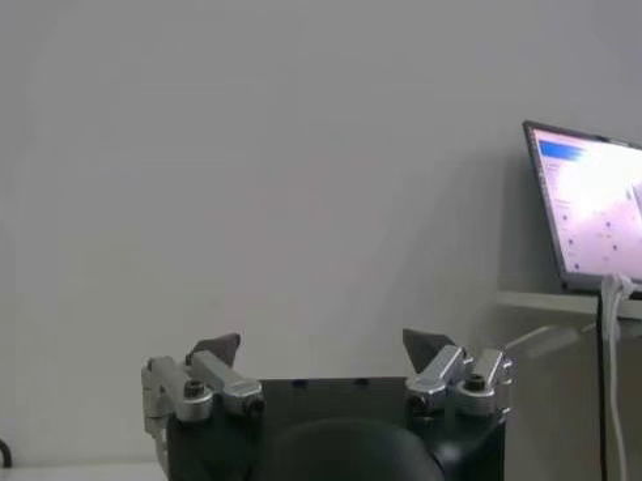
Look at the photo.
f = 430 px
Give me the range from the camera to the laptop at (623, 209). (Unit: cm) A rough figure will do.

67 cm

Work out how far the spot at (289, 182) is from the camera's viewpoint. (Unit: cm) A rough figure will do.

56 cm

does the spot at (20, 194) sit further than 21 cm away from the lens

Yes

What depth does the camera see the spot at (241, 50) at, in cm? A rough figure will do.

55 cm

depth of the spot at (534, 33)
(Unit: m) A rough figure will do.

0.72 m

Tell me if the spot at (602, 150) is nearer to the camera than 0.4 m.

No

